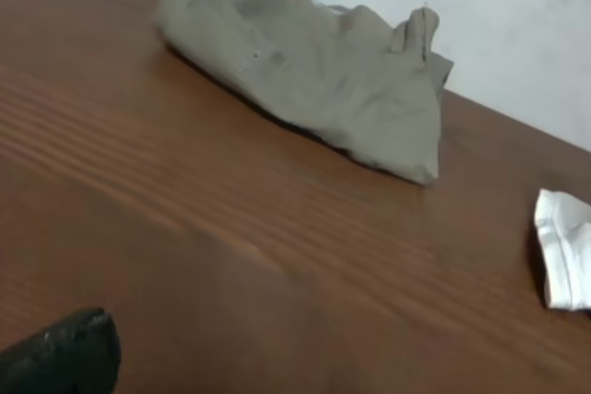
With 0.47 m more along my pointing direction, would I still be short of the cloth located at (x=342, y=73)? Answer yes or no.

No.

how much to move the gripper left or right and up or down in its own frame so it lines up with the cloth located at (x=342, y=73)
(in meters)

Left 0.030 m / down 0.077 m.

